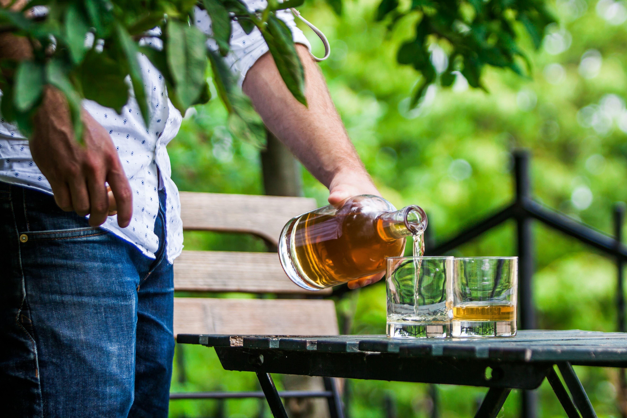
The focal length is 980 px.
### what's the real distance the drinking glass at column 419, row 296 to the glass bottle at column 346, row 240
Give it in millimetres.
142mm.

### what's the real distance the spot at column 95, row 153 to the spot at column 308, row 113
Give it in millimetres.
448mm.

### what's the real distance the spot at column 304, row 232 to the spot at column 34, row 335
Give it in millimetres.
374mm.

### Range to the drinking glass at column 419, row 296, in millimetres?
1136mm.

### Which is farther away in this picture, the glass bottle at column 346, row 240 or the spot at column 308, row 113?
The spot at column 308, row 113.

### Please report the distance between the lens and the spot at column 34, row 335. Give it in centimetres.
113.0cm.

